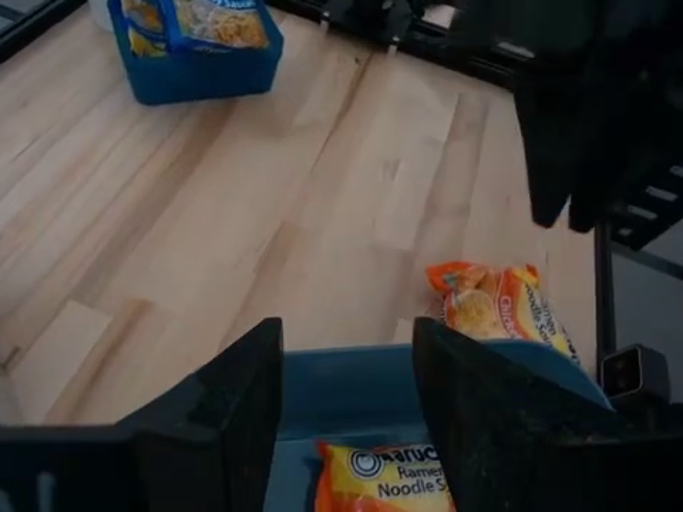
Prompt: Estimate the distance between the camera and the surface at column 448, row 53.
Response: 28.4 inches

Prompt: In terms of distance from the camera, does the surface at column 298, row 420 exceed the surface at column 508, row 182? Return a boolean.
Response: false

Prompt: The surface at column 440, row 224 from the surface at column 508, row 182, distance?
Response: 5.4 inches

